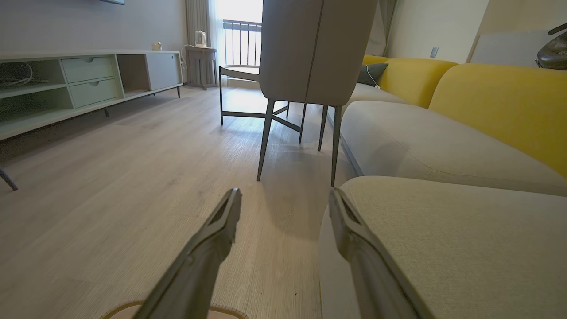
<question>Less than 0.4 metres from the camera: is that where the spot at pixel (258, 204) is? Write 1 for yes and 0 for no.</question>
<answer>0</answer>
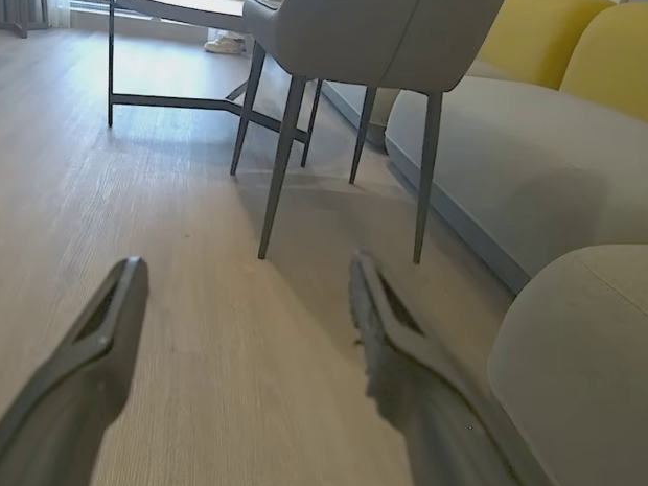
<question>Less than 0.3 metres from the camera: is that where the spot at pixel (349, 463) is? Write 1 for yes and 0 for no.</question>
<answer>0</answer>
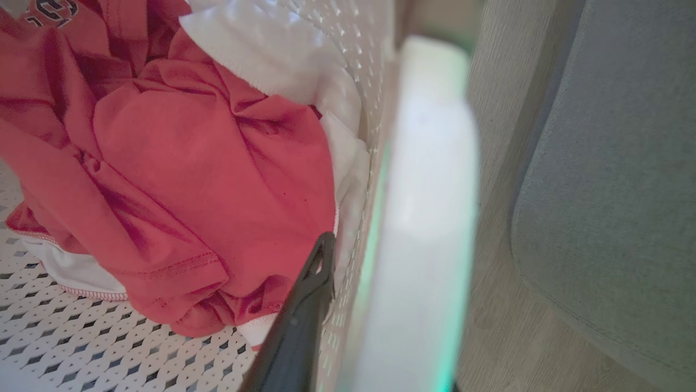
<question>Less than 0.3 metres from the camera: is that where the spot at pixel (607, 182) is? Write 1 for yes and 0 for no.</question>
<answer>1</answer>
